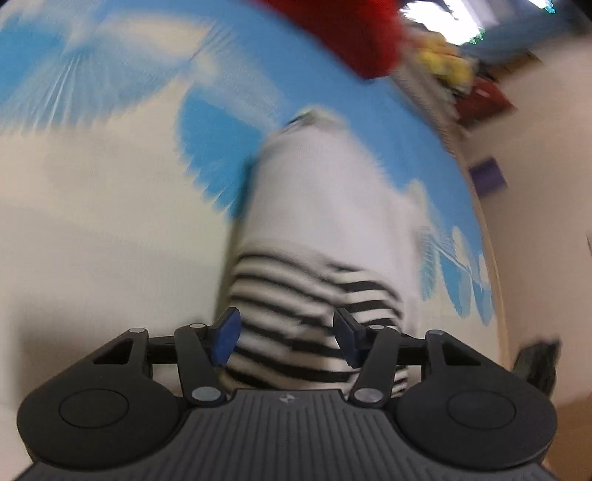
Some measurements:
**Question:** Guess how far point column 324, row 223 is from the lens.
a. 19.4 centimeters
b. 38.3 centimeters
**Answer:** a.

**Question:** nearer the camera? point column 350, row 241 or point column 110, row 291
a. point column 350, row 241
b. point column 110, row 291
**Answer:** b.

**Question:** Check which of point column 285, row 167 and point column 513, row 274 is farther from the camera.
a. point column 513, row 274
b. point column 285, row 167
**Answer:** a.

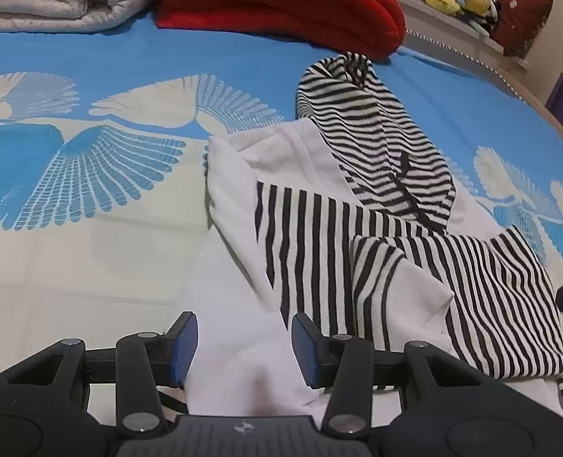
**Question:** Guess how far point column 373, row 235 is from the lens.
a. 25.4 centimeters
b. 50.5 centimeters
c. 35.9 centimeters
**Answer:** c.

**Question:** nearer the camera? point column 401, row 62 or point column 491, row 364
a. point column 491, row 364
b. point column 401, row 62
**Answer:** a.

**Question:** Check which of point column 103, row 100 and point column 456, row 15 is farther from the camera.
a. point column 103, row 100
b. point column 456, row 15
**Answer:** b.

